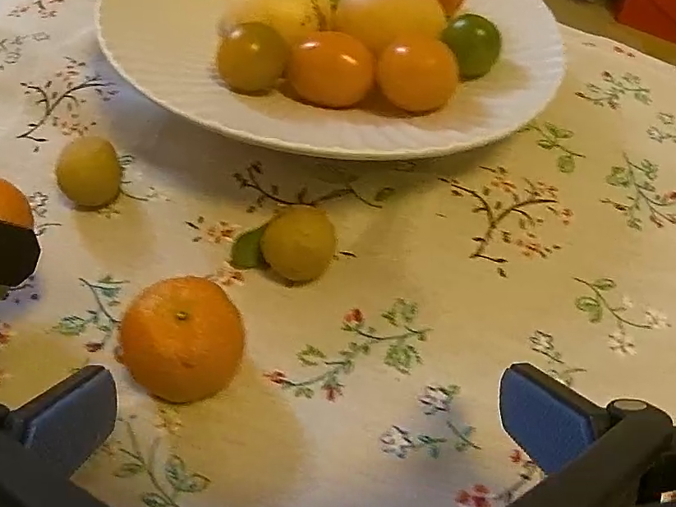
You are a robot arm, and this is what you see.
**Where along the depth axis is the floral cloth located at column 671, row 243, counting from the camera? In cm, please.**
22.9 centimeters

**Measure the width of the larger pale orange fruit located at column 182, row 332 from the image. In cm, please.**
3.7 centimeters

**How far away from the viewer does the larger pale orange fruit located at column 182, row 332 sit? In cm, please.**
16.9 centimeters

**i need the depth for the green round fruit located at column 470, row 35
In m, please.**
0.246 meters

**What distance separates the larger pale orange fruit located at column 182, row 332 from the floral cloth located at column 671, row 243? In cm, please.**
20.2 centimeters

